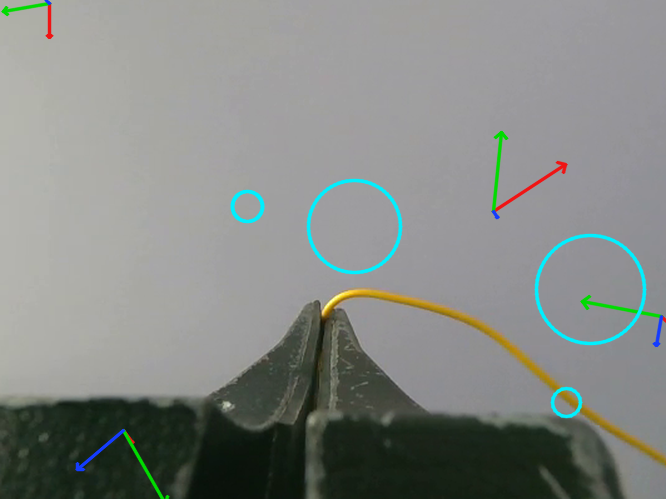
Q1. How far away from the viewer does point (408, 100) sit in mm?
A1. 678

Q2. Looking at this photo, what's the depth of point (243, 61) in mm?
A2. 669

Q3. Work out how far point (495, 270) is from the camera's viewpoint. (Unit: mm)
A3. 671

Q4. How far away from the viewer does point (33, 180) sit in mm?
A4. 651

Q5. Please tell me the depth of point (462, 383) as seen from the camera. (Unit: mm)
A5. 661

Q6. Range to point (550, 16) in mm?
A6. 692

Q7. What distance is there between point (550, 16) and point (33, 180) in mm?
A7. 746

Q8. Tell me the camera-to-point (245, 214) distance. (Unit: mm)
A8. 663

